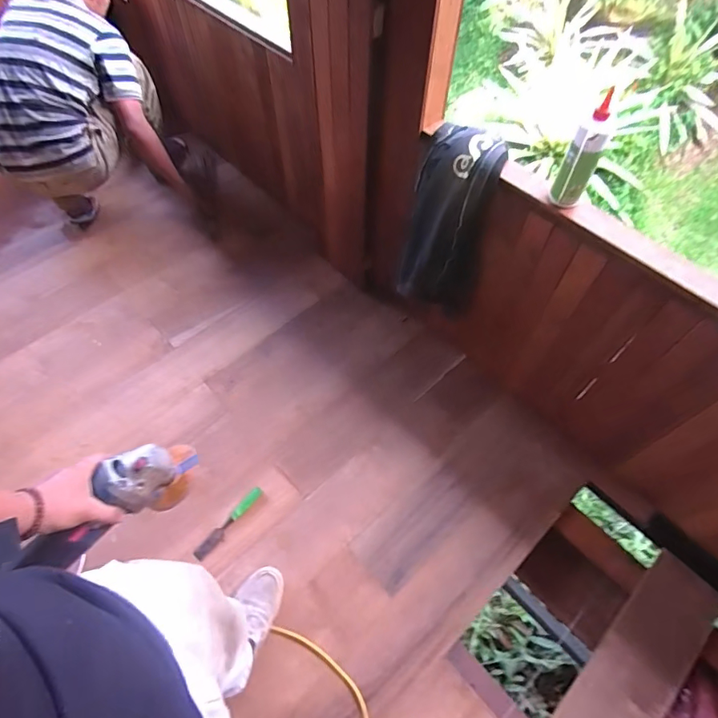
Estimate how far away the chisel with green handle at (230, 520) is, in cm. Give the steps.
Endpoints: (260, 488), (195, 559)
Actual span ≈ 26.6 cm
Span in the image = √((260 − 195)² + (559 − 488)²) = 96 px
Focal length ≈ 460 px
Distance from the camera = focal length × actual span ÷ span in the image = 460 × 26.6 ÷ 96 = 127.5 cm
